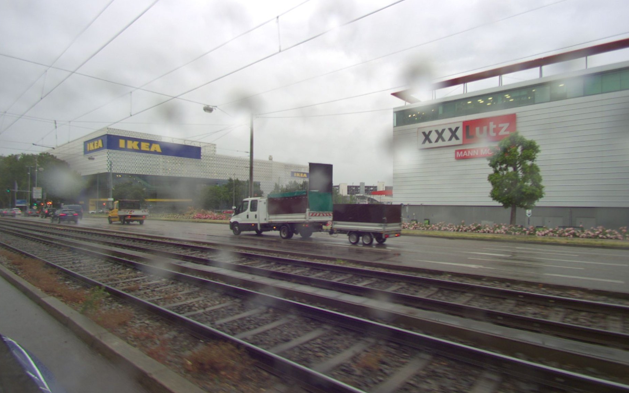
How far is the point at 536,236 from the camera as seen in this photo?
17.8 metres

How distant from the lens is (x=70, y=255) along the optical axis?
1153 cm

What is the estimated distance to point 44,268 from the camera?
8.00m

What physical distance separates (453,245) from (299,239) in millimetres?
7090

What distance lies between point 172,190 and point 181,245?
164ft

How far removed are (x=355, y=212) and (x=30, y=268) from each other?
11.2 metres

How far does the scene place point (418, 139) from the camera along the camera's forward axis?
7269 centimetres

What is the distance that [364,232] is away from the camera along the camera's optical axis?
1513cm

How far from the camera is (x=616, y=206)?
172 feet

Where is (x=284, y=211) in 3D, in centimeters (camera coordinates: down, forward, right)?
(77, 1763, -156)

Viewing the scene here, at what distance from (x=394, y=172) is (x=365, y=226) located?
211 feet

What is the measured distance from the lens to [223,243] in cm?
1375

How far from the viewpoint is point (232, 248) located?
1277cm

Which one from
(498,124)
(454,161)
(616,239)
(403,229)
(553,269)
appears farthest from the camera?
(454,161)

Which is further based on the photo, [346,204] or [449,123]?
[449,123]

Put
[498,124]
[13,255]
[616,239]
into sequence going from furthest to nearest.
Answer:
1. [498,124]
2. [616,239]
3. [13,255]

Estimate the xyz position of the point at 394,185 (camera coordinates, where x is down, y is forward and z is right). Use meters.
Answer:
(-2.37, 76.73, 17.81)

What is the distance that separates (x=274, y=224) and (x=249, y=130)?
20.5 metres

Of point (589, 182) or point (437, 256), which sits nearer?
point (437, 256)

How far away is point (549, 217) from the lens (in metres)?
58.0

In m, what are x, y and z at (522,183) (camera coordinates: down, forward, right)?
(-0.82, 22.52, 13.47)

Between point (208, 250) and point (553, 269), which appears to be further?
point (208, 250)

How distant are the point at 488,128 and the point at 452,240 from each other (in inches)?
2174
